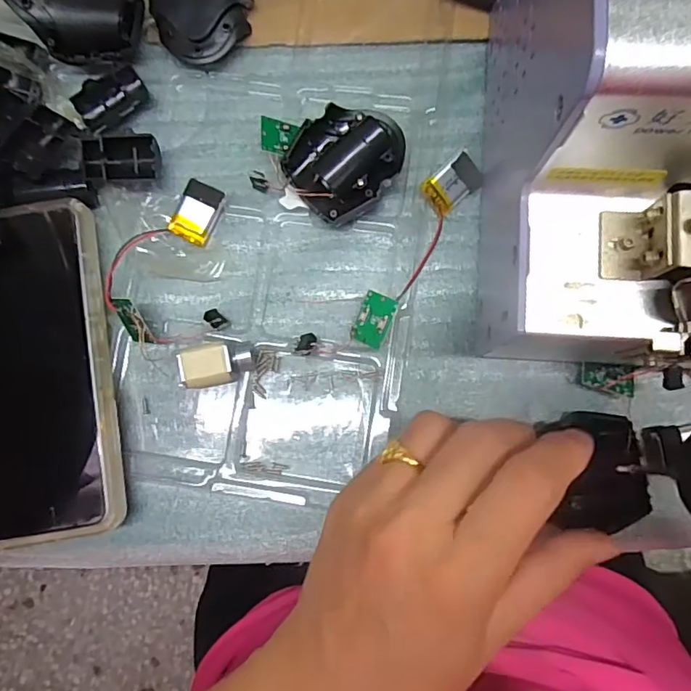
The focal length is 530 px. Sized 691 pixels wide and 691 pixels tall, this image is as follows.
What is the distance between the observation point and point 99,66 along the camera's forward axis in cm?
28.4

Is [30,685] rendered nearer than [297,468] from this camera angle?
No

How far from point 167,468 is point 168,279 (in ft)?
0.321

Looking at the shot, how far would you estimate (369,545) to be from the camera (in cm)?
18.4

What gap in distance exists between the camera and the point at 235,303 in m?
0.278

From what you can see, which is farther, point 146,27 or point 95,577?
point 95,577

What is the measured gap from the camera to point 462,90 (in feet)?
0.932

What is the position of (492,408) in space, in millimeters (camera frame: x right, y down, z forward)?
(74, 32, 265)

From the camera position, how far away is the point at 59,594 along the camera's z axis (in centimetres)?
98.4

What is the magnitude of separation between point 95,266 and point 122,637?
0.951 meters

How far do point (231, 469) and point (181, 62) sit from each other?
219 millimetres

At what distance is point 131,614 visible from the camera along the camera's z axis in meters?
0.969

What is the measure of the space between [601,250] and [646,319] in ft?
0.096

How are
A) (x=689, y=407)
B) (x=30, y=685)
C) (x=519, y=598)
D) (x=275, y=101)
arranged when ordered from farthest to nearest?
(x=30, y=685) > (x=275, y=101) > (x=689, y=407) > (x=519, y=598)

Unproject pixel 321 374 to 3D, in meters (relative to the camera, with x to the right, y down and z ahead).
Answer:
(-0.012, 0.015, 0.270)

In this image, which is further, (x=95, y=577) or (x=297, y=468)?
(x=95, y=577)

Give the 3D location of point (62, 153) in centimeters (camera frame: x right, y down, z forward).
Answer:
(-14.7, -10.0, 27.4)

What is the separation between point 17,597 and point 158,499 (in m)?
0.984

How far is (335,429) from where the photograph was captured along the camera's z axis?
0.264 m

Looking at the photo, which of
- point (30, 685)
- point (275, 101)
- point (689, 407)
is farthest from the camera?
point (30, 685)

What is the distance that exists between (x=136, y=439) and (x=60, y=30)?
0.695 feet

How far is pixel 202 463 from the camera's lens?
0.266 m

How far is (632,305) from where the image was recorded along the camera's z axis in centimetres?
18.8
